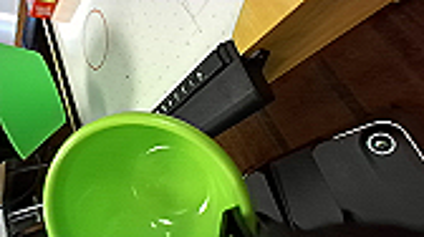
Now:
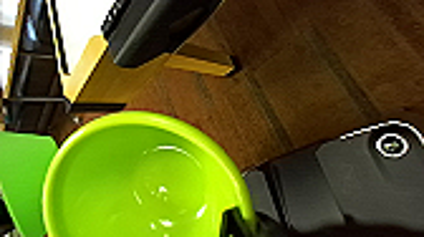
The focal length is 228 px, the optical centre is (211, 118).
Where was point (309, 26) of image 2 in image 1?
[316, 57]
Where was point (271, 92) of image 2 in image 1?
[280, 120]
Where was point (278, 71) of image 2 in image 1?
[287, 101]
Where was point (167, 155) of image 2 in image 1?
moved
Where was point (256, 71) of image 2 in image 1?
hidden
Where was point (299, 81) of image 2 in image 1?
[309, 112]
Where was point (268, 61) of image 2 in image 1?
[276, 90]
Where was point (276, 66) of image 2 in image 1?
[284, 96]
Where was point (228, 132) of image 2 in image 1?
[238, 158]
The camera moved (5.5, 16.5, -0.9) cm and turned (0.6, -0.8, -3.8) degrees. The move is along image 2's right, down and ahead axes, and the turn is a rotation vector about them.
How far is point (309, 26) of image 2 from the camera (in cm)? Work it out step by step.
Same point in image 1: (316, 57)
Lens distortion: small
Corrected for the turn = (316, 57) rotated by (-0.6, 0.8, 3.8) degrees = (323, 66)
Shift in y = 66 - 26 = 40 px
Pixels from centre = 66 - 118 = -52 px
Depth = (focal length * move down - pixels from centre * move ahead) / shift = (228 * 16.5 - (-52) * (-0.9)) / 40 = (3762 - 46.8) / 40 = 3715.2 / 40 = 92.9 cm
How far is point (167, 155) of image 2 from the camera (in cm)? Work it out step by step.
Same point in image 1: it moved, so can't triangulate
Estimated depth ≈ 17.0 cm
